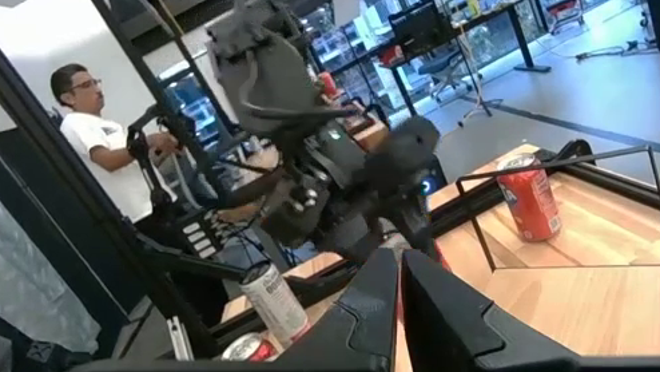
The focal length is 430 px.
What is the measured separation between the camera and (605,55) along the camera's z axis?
315.2cm

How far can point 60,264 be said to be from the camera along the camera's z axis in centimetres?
265.1

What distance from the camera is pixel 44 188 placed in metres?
2.660

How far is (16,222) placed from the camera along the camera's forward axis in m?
2.525

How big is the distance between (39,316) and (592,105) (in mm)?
3391

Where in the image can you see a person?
[80,107]

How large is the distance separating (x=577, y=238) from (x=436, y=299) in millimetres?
517

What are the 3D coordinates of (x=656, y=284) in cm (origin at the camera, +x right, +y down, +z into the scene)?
(29.0, 8.7, 36.2)

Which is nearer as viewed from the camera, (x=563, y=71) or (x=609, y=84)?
(x=609, y=84)

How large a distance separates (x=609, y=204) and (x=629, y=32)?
355.0 centimetres

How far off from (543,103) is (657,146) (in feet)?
3.452

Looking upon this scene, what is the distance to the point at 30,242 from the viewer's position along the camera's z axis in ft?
8.361

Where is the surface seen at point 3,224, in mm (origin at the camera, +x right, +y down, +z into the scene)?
(-1740, 206, 2453)

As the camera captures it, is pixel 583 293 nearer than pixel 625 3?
Yes

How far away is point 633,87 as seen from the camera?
8.298ft

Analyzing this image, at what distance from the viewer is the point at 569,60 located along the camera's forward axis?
3391 millimetres

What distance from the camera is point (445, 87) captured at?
3.662m

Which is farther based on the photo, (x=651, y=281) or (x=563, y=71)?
(x=563, y=71)
